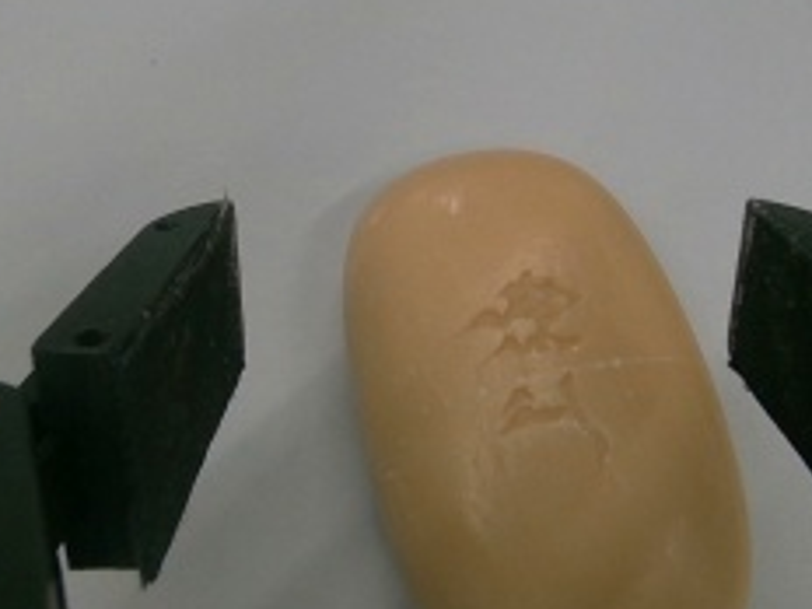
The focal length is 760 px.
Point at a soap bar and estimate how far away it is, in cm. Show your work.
Position in the image: (547, 442)
Endpoints: (364, 436), (704, 368)
Size in the image = sqrt((704 - 364)**2 + (436 - 368)**2) = 347 px
Physical size ~ 5.8 cm
Depth = focal length * physical size / size in the image = 760 * 5.8 / 347 = 12.7 cm
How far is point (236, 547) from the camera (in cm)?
12.6
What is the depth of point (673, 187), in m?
0.164
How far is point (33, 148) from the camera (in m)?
0.163
